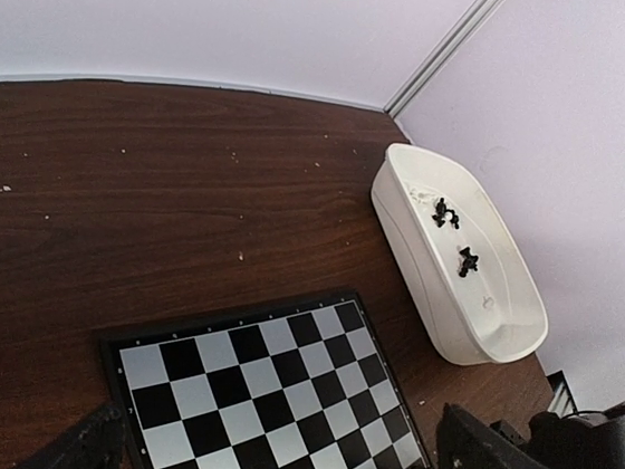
- How far must I push the gripper forward so the fingertips line up with the board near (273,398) in mm?
= 155
